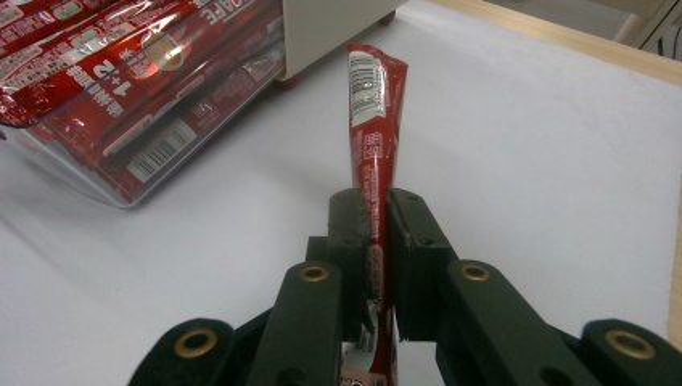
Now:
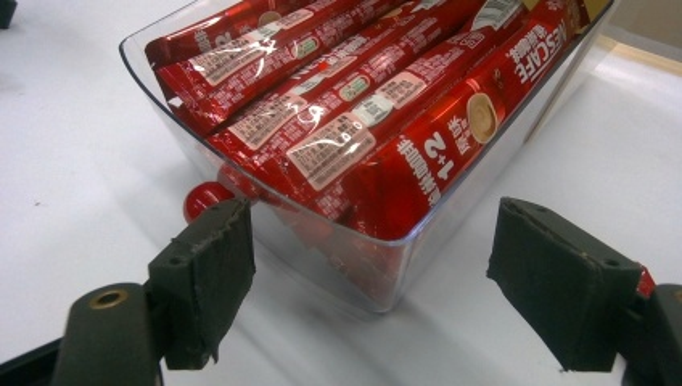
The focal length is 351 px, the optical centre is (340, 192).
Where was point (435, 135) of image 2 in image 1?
[104, 62]
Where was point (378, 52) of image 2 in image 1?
[116, 9]
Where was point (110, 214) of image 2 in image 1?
out of view
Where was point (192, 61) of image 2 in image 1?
out of view
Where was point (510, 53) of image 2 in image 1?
[193, 1]
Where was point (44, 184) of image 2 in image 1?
out of view
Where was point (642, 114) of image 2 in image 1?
[432, 52]
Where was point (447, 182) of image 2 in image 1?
[126, 97]
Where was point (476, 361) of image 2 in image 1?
[202, 234]
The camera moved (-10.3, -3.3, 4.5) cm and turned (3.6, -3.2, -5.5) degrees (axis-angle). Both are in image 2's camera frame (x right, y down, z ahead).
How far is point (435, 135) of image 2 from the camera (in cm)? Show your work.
Same point in image 1: (104, 62)
Lens distortion: small
Corrected for the turn = (104, 62) rotated by (-3.6, 3.2, 5.5) degrees = (148, 71)
Parallax in x = 148 - 435 = -287 px
Pixels from centre = 148 - 340 = -192 px
Depth = (focal length * move right - pixels from centre * move ahead) / parallax = (351 * (-10.3) - (-192) * 4.5) / (-287) = (-3615.3 - (-864)) / (-287) = -2751.3 / (-287) = 9.6 cm
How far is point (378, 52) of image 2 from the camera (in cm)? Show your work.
Same point in image 1: (116, 9)
Lens distortion: small
Corrected for the turn = (116, 9) rotated by (-3.6, 3.2, 5.5) degrees = (165, 23)
Parallax in x = 165 - 378 = -213 px
Pixels from centre = 165 - 340 = -175 px
Depth = (focal length * move right - pixels from centre * move ahead) / parallax = (351 * (-10.3) - (-175) * 4.5) / (-213) = (-3615.3 - (-787.5)) / (-213) = -2827.8 / (-213) = 13.3 cm
